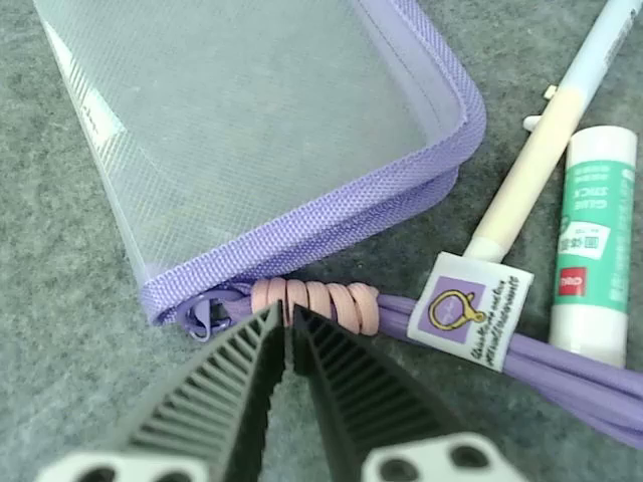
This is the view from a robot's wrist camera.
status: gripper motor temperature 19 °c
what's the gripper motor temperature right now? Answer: the gripper motor is at 19 °c.
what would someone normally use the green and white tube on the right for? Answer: gluing paper together
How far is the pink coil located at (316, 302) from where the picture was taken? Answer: Somewhere near 14.6 centimeters.
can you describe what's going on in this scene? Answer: a dark two-fingered gripper points at some items on a mottled grey surface. there's a see-through mesh pouch with purple edging, a purple cord with a pink wrap and a small printed tag, a pale stick-like item that looks like a pen, and a green and white tube on the right.
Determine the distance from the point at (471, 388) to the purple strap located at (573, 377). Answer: About 3.2 centimeters apart.
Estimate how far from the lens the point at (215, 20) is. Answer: I'd say 19.0 centimeters.
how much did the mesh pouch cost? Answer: i can't tell the price of the pouch from a photo.
